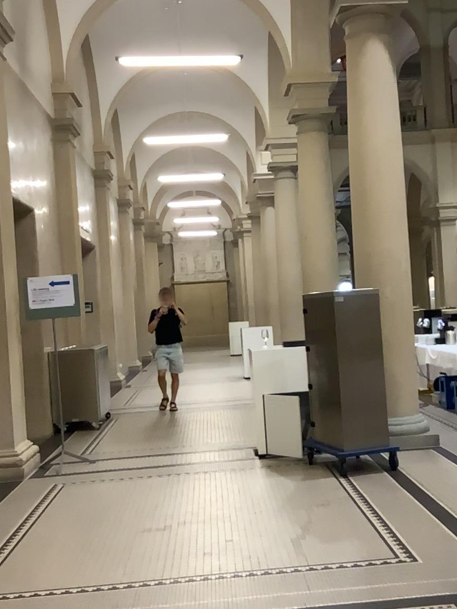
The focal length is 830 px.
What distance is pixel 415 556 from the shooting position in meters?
4.34

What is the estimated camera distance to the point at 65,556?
15.6ft

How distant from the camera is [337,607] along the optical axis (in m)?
3.74

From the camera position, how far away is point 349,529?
16.0ft
